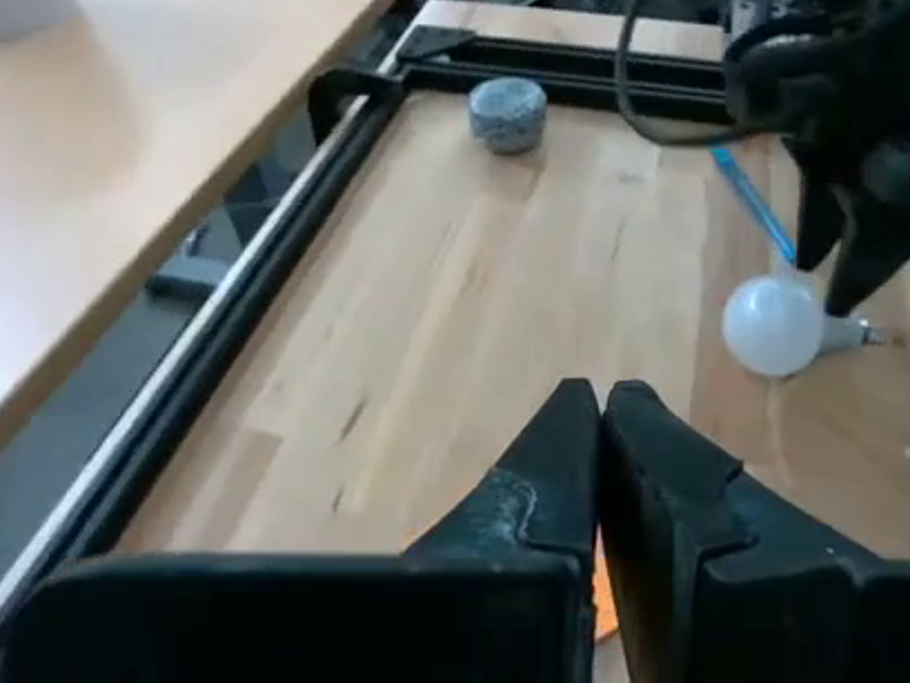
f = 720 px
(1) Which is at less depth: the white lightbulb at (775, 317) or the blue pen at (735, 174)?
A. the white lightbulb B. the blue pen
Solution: A.
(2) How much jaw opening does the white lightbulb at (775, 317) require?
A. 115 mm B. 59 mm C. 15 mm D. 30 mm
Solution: B.
